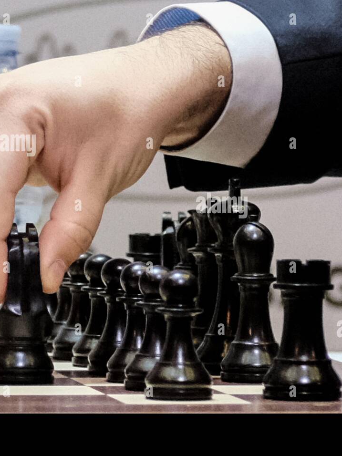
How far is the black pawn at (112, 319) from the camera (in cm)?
103.2
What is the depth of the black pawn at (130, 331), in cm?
100.4
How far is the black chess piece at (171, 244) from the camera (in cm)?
110.9
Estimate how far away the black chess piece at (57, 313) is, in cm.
115.4
